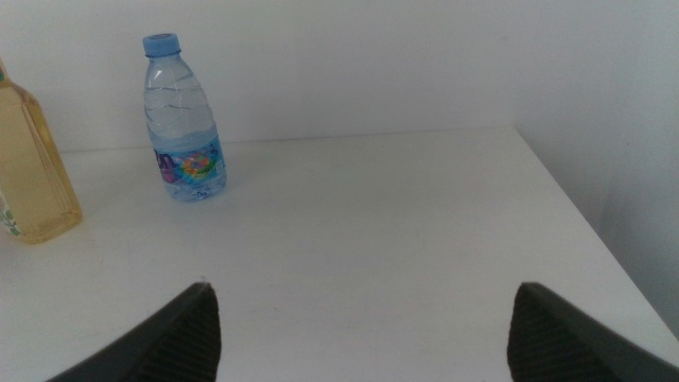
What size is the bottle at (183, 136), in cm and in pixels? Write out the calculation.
Actual size: about 16.8 cm
Edge pixels: (155, 35), (201, 198)
Size in the image = sqrt((201 - 155)^2 + (198 - 35)^2) = 169 px
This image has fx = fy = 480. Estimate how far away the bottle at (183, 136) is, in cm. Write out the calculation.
Depth = focal length * actual size / size in the image = 480 * 16.8 / 169 = 47.7 cm
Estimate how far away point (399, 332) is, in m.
0.338
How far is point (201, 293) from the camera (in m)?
0.108
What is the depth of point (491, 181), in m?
0.517
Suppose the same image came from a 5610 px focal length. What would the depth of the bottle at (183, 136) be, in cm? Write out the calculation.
Depth = focal length * actual size / size in the image = 5610 * 16.8 / 169 = 557.7 cm
